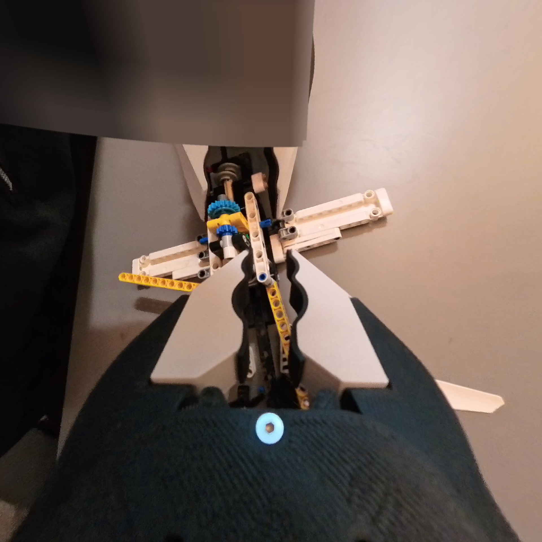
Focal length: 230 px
Estimate how far from the lens the surface at (x=303, y=275) is.
Answer: Around 10.7 cm.
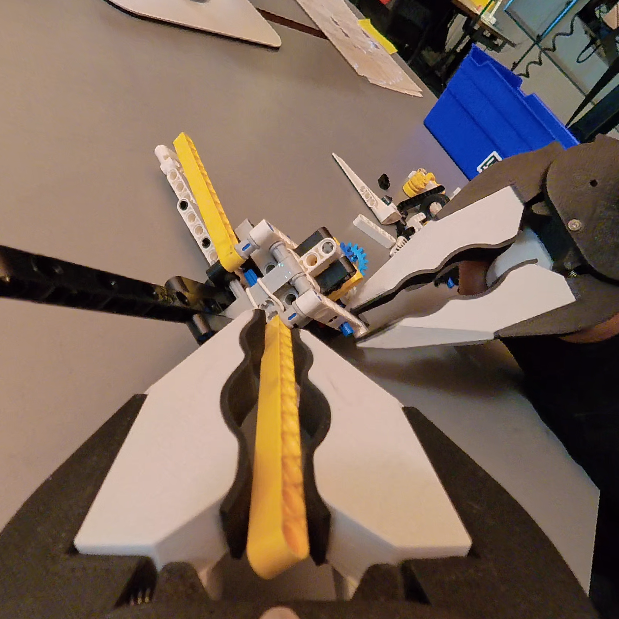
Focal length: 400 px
Estimate how far from the lens the surface at (x=422, y=555) is.
Answer: Around 6.0 cm.
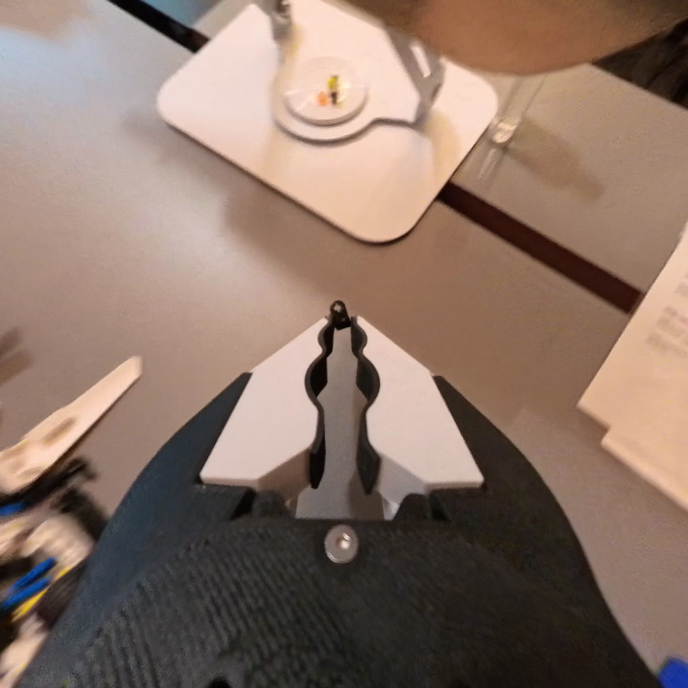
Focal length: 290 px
Estimate how far from the lens the surface at (x=668, y=435) is.
Answer: Around 16.4 cm.
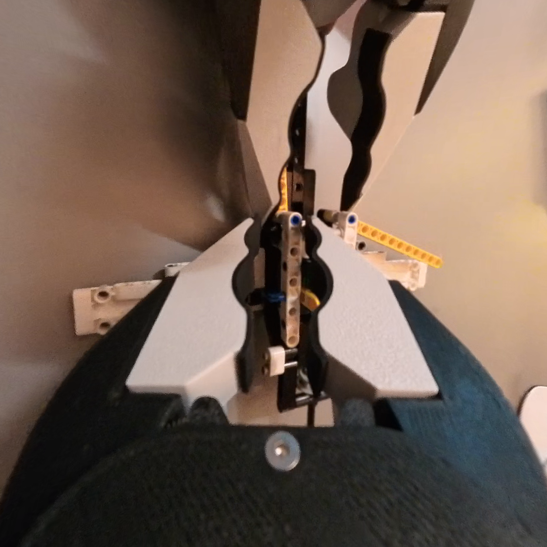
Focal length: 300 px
Estimate how far from the lens the surface at (x=298, y=342) is.
Answer: Around 15.8 cm.
